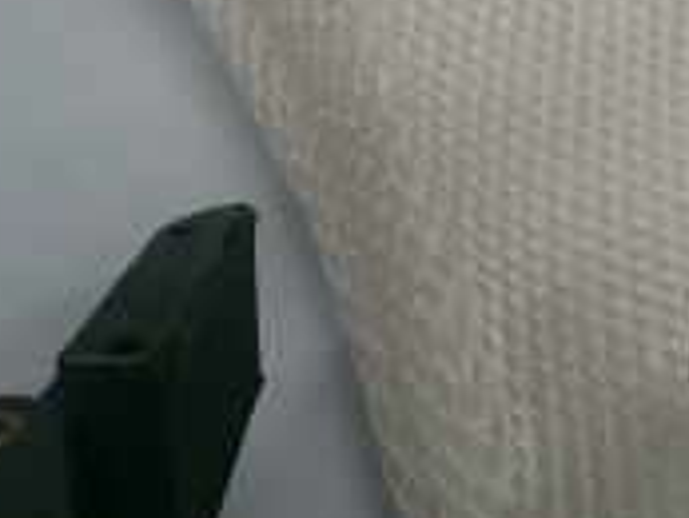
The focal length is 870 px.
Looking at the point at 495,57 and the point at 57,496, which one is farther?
the point at 495,57

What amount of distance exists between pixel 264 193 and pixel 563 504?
0.07 metres

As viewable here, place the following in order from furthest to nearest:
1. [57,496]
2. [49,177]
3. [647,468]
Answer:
[49,177] > [647,468] > [57,496]

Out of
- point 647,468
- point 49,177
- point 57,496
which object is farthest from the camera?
point 49,177

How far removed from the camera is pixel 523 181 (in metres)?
0.13

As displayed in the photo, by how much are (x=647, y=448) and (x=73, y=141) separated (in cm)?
9.8

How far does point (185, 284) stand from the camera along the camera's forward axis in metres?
0.08

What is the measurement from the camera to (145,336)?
75mm

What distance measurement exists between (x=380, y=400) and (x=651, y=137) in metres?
0.07

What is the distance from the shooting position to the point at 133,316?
7.8 cm

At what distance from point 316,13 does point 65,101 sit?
0.149 ft

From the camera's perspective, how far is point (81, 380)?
71mm

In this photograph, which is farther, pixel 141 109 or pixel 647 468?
pixel 141 109

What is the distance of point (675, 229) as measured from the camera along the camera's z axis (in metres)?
0.13

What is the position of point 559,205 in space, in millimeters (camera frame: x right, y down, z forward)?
(32, -8, 124)

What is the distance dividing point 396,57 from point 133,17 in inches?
1.96

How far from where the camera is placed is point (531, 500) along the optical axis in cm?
9.8

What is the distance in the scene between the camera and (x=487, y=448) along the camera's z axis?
0.10 meters

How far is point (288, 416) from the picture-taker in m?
0.13

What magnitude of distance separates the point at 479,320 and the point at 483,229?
15 mm

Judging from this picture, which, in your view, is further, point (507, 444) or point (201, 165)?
point (201, 165)

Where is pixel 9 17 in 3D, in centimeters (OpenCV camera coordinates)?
(-5.7, -4.1, 14.9)

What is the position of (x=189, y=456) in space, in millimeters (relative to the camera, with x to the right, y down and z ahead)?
(-13, 17, 77)
